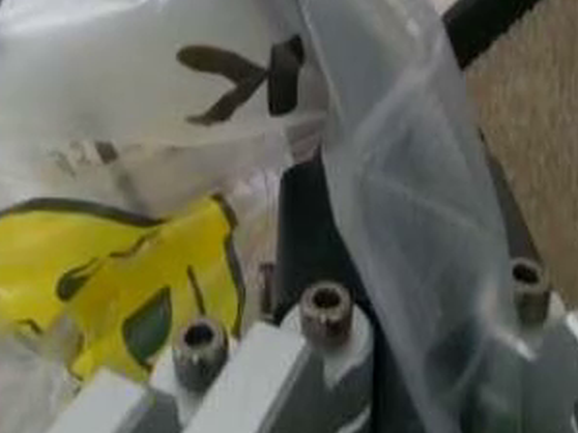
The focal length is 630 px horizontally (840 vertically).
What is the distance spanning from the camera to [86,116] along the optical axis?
0.113m

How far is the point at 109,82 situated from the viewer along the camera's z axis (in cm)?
10.8

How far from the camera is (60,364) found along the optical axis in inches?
6.28

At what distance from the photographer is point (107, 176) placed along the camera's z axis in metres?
0.131

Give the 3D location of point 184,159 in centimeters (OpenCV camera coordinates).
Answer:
(-2.1, -0.9, 12.6)

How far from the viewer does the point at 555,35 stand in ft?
1.598

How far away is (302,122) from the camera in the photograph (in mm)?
112

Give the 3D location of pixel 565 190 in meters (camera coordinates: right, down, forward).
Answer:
(0.201, -0.014, 0.451)

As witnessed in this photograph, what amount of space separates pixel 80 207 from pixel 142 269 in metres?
0.018

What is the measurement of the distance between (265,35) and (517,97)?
0.438m

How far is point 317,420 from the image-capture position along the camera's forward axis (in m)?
0.087

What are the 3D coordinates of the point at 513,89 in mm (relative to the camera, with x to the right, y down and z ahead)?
(182, -77, 501)

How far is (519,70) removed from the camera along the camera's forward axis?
501mm

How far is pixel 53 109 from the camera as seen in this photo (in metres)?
0.111
